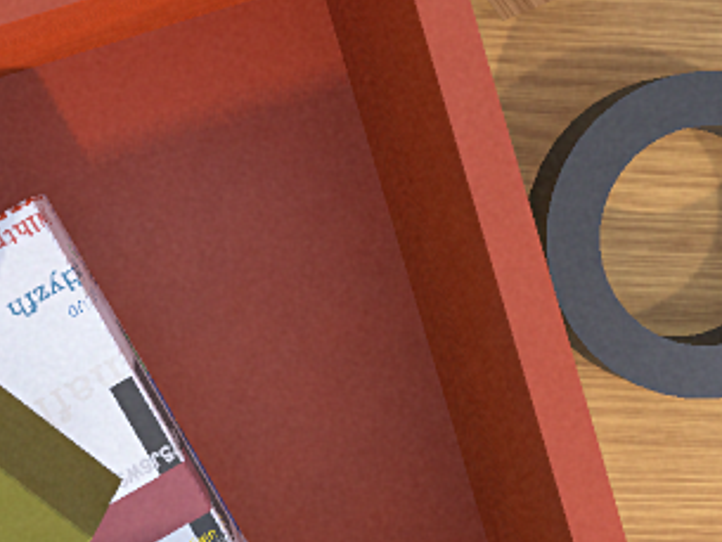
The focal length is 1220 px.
Input: Can you tell how far the spot at pixel x=102, y=351 is from the camera?
Output: 0.367 m
Input: How far away from the viewer does the spot at pixel x=8, y=102 sit?
Output: 0.412 m
Input: How distant is the spot at pixel x=105, y=332 from the spot at pixel x=36, y=235?
Output: 0.036 m
